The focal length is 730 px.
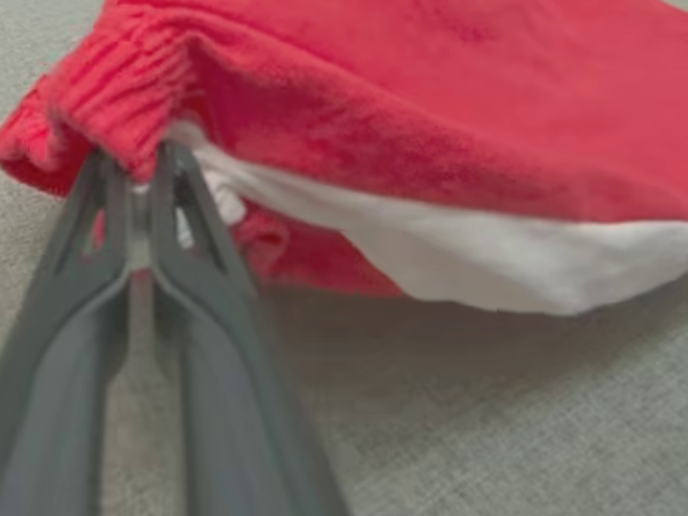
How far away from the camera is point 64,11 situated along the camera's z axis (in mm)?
320

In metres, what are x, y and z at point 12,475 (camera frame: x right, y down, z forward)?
(-0.027, 0.019, 0.059)

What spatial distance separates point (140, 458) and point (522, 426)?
0.307ft

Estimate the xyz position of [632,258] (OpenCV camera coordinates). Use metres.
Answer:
(0.055, -0.001, 0.169)

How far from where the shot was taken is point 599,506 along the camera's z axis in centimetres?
19.7

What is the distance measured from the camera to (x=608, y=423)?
0.21 meters

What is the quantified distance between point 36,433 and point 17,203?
0.17 meters

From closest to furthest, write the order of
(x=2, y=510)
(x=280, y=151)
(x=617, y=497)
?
(x=2, y=510), (x=280, y=151), (x=617, y=497)

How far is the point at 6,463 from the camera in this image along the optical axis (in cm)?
5.9

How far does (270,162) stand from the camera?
0.12 meters

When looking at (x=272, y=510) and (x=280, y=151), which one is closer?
(x=272, y=510)

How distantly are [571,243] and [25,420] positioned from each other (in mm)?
118

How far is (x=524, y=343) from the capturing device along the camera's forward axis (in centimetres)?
22.3

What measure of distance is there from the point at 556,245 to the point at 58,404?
0.365 ft

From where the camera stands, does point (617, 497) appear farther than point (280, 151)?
Yes

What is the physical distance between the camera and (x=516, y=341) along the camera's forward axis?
222 millimetres

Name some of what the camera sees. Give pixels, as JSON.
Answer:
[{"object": "garment", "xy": [472, 58]}]

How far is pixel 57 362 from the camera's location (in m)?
0.07
